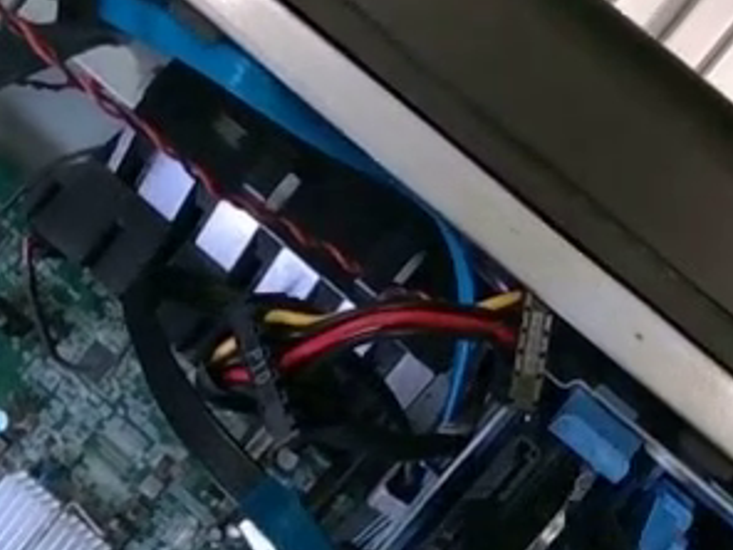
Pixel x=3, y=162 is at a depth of 363mm.
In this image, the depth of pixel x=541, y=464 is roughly 189mm.
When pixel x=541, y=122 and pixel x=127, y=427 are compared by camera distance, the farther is pixel x=127, y=427.
